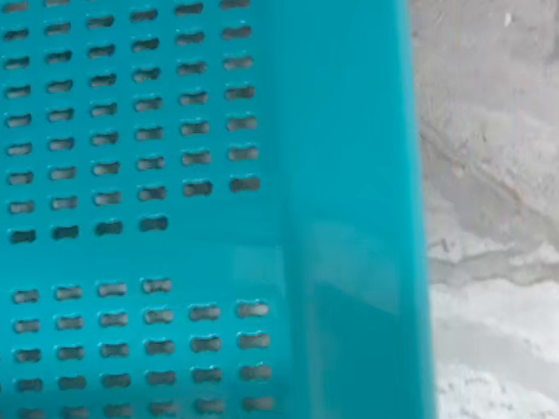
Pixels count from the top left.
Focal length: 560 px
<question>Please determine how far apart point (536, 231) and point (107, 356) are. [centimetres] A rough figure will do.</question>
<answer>13 centimeters.</answer>
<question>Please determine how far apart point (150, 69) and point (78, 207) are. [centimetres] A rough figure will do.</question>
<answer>4 centimeters.</answer>
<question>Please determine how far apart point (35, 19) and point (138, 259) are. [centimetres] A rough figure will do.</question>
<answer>7 centimeters.</answer>
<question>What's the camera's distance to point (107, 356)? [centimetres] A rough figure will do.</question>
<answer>16 centimeters.</answer>
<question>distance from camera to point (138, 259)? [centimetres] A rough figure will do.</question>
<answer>16 centimeters.</answer>
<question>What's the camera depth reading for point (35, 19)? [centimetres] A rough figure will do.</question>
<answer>18 centimeters.</answer>
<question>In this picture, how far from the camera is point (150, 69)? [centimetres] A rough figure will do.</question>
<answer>17 centimeters.</answer>
